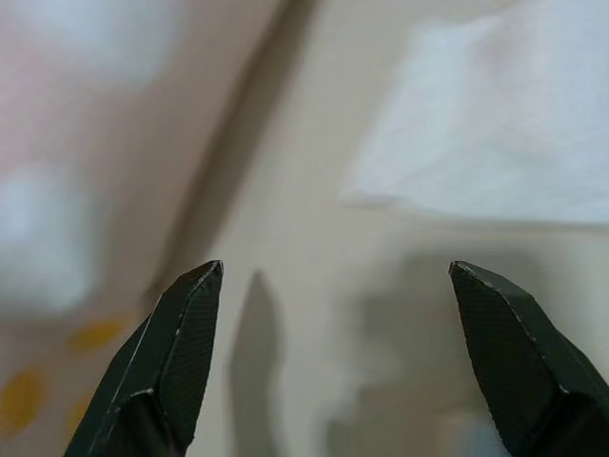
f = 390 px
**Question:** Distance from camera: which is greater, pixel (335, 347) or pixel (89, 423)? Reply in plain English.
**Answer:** That's pixel (335, 347).

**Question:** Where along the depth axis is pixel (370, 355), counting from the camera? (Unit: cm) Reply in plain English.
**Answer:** Maybe 11.4 centimeters.

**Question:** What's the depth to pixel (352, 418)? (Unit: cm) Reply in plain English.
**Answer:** Roughly 10.9 centimeters.

